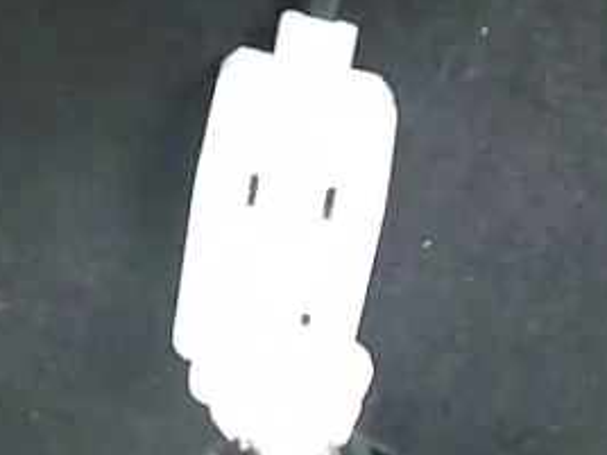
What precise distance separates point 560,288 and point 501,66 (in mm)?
43

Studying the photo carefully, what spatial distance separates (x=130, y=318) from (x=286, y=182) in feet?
0.157

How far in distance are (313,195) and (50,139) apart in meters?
0.049

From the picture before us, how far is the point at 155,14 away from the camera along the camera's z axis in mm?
170

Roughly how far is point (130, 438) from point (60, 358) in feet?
0.067

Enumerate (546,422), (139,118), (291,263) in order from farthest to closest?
1. (546,422)
2. (139,118)
3. (291,263)

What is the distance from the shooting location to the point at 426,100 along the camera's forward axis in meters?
0.175

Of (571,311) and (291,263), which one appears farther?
(571,311)

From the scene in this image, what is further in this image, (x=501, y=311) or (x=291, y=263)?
(x=501, y=311)

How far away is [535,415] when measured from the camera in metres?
0.196

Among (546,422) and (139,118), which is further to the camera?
(546,422)

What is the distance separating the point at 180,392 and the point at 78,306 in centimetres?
2.5

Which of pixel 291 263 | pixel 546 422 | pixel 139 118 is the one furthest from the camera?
pixel 546 422

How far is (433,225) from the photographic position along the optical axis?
18.3 cm

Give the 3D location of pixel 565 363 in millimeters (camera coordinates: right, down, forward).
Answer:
(50, 26, 192)

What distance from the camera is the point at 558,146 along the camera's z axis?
0.178 m

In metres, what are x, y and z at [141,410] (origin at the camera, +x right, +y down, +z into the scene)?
(-0.031, 0.035, 0.194)

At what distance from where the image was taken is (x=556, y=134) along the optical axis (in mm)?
177

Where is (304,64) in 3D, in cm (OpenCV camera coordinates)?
(0.0, -2.5, 16.2)

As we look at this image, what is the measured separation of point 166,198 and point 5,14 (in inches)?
1.48

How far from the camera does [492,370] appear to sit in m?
0.192

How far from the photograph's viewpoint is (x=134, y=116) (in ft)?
0.575

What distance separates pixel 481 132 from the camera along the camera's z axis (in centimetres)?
17.7
